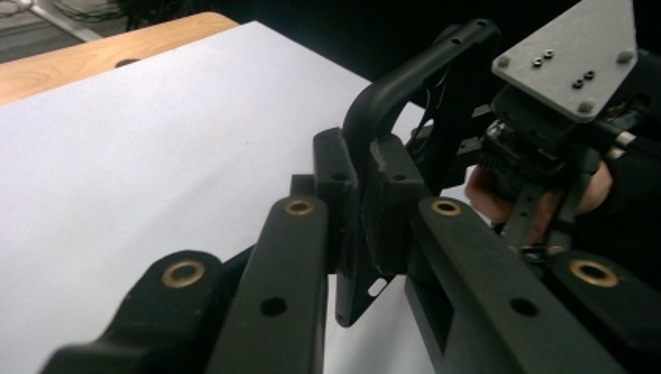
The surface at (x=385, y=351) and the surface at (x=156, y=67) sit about 17.4 inches from each other.
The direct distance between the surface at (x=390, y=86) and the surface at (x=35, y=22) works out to 82.1 inches.
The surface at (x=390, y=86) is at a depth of 4.3 inches.
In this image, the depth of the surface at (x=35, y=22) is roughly 60.0 inches.
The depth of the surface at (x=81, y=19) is 63.6 inches.
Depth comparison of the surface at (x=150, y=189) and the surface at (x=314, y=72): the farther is the surface at (x=314, y=72).
